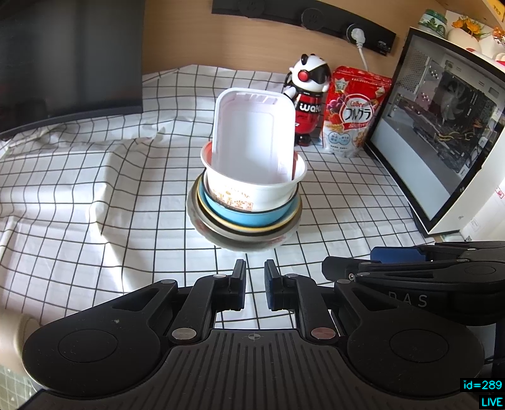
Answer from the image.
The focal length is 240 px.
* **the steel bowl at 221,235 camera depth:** 32.0 cm
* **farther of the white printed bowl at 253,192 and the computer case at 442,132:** The computer case
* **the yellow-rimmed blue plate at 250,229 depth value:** 31.5 cm
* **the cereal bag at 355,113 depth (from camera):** 54.1 cm
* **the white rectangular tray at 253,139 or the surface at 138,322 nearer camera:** The surface at 138,322
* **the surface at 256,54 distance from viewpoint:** 50.3 cm
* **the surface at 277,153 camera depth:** 36.3 cm
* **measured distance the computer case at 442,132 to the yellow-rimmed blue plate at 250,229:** 50.7 cm
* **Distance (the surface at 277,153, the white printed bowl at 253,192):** 11.1 cm
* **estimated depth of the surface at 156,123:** 52.7 cm
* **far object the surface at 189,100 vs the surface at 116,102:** The surface at 189,100
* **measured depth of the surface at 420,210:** 47.1 cm
